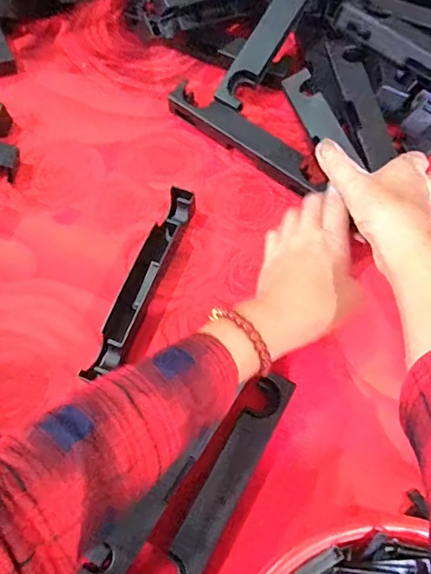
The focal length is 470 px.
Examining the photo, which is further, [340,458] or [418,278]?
[340,458]

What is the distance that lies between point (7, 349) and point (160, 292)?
5.69 inches

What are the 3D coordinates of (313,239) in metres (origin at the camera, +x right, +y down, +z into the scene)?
(0.081, -0.039, 0.387)

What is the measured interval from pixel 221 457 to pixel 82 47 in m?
0.483

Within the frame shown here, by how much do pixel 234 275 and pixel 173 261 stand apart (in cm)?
6.0

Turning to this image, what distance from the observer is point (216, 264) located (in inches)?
17.81

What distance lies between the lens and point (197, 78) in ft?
1.746

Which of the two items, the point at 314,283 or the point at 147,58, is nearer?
the point at 314,283

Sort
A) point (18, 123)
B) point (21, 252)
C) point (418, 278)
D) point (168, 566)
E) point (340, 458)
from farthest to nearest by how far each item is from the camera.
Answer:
point (18, 123) > point (21, 252) > point (340, 458) > point (168, 566) > point (418, 278)

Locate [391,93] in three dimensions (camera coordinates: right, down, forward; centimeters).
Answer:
(17.6, -19.4, 47.2)

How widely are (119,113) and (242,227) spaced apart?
191mm

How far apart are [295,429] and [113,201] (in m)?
0.278

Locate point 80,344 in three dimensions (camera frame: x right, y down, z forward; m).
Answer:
(-0.122, 0.052, 0.425)

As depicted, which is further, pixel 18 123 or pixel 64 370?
pixel 18 123

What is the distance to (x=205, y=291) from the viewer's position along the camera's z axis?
0.441 meters

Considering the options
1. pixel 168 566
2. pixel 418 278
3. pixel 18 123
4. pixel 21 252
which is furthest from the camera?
pixel 18 123

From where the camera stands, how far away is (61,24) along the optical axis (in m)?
0.567

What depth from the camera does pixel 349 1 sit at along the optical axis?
19.34 inches

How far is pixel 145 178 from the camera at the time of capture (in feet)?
1.589

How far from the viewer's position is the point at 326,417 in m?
0.402

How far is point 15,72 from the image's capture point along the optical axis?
529mm

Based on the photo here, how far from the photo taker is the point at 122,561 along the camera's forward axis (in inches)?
13.17

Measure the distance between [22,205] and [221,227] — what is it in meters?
0.197
